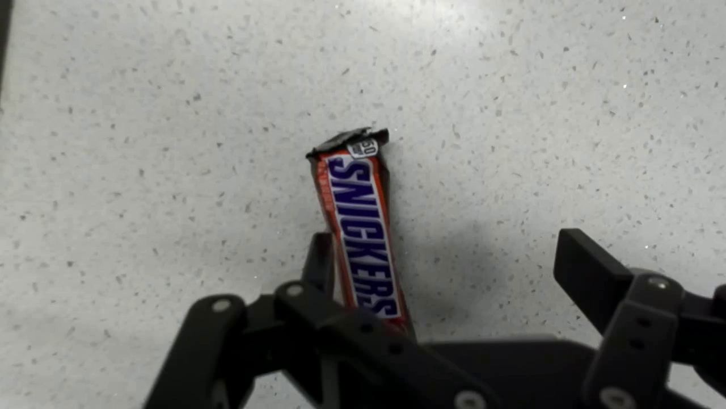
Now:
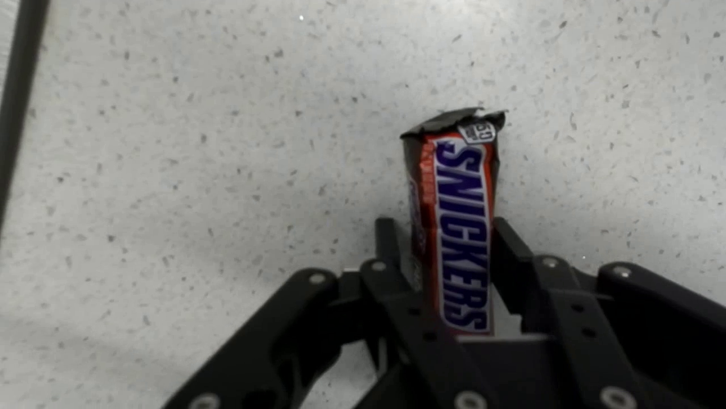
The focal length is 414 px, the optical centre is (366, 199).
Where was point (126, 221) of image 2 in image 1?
[82, 248]
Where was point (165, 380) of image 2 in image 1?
[129, 386]
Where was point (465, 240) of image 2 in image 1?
[364, 238]
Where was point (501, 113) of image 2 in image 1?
[384, 131]
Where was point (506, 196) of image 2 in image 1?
[408, 199]
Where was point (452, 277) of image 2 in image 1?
[359, 271]
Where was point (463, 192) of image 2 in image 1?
[357, 198]
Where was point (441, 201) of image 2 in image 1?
[339, 208]
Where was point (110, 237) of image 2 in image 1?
[69, 263]
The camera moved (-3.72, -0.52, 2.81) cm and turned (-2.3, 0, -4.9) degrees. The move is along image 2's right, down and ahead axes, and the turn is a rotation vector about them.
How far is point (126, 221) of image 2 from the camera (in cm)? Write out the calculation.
In image 1: (82, 248)
Lens distortion: small
Without the rotation = (82, 248) rotated by (2.3, 0, 4.9) degrees = (80, 207)
Shift in x = 80 - 126 = -46 px
Pixels from centre = 80 - 366 = -286 px
Depth = (focal length × move right - pixels from centre × move ahead) / shift = (414 × (-3.72) - (-286) × 2.81) / (-46) = (-1540.08 - (-803.66)) / (-46) = -736.42 / (-46) = 16.0 cm
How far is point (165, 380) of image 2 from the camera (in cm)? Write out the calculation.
In image 1: (129, 386)
Lens distortion: small
Without the rotation = (129, 386) rotated by (2.3, 0, 4.9) degrees = (119, 346)
Shift in x = 119 - 165 = -46 px
Pixels from centre = 119 - 366 = -247 px
Depth = (focal length × move right - pixels from centre × move ahead) / shift = (414 × (-3.72) - (-247) × 2.81) / (-46) = (-1540.08 - (-694.07)) / (-46) = -846.01 / (-46) = 18.4 cm
